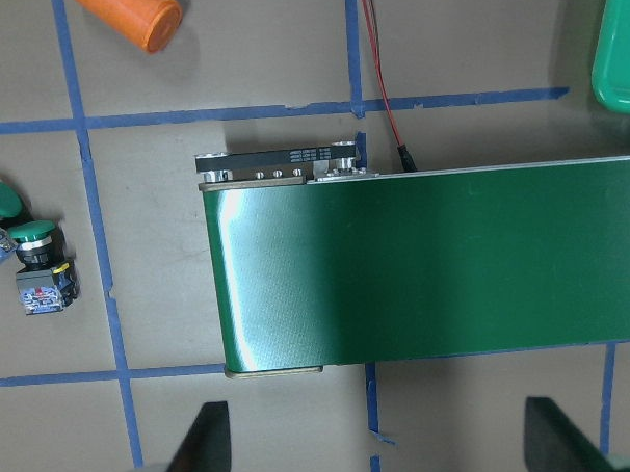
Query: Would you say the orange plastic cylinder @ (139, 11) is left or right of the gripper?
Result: Left.
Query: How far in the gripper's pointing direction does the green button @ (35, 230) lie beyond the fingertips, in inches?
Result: 9.8 in.
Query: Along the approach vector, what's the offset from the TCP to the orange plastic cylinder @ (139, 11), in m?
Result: 0.217 m.
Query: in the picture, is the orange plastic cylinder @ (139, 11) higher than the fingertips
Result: Yes.
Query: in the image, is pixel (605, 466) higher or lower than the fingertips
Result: Lower.
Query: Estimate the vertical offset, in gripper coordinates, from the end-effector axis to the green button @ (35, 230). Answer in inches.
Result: 1.4 in up.
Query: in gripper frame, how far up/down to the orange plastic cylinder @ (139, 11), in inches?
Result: 7.9 in up.
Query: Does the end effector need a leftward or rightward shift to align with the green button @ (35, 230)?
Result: Left.
